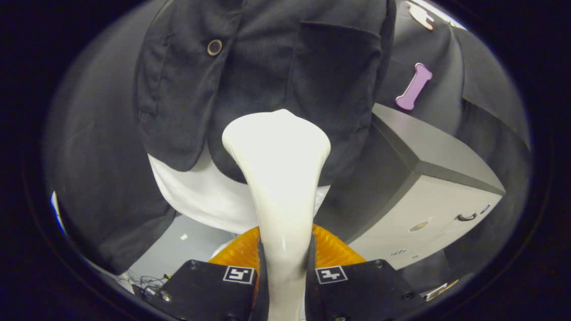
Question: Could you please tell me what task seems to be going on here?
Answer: A gripper seems to be holding a smooth white tool up to a dark garment, perhaps to steam it.

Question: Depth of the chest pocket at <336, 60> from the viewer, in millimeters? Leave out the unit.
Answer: 136

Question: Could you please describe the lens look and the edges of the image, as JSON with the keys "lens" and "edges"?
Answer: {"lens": "wide-angle fisheye", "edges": "dark"}

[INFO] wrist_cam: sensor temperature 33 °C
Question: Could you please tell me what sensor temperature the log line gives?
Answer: 33 °C

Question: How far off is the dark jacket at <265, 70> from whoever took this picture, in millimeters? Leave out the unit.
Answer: 149

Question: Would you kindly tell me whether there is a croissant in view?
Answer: No, there is no croissant in view.

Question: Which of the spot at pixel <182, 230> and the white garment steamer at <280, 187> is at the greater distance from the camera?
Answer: spot at pixel <182, 230>

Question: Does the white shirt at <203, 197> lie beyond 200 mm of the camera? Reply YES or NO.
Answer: YES

